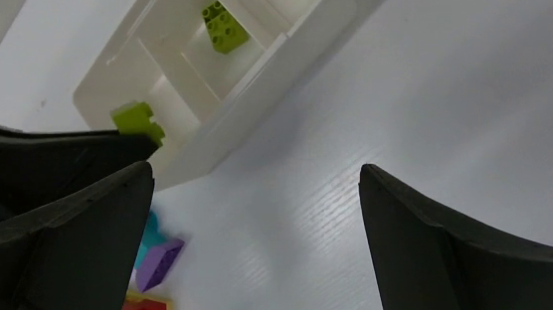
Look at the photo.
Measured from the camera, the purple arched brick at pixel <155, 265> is 0.413 metres away.
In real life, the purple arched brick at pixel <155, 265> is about 0.064 metres long.
